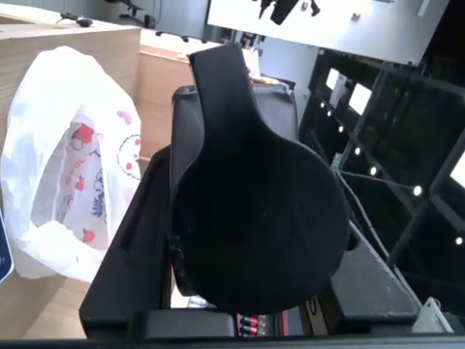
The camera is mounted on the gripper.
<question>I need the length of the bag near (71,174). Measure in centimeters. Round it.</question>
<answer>33</answer>
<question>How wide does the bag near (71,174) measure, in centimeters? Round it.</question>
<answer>20</answer>
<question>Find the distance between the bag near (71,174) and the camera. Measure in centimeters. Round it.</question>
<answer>55</answer>
